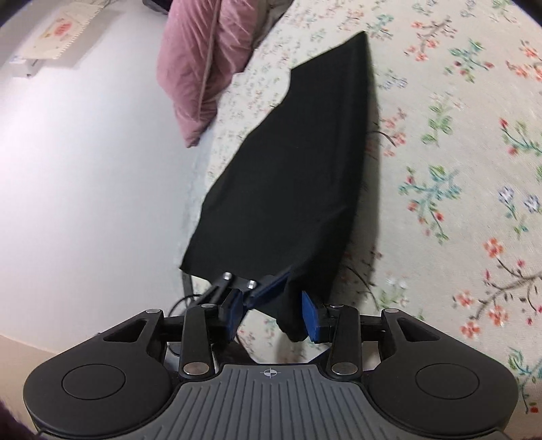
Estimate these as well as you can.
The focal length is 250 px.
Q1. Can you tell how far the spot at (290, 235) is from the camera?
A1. 21.0 cm

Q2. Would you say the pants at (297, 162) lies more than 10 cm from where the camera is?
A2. yes

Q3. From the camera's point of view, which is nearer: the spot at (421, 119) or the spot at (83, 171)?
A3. the spot at (421, 119)

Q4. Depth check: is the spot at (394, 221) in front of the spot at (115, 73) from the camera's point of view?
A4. yes

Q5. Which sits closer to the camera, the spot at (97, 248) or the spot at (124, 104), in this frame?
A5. the spot at (97, 248)

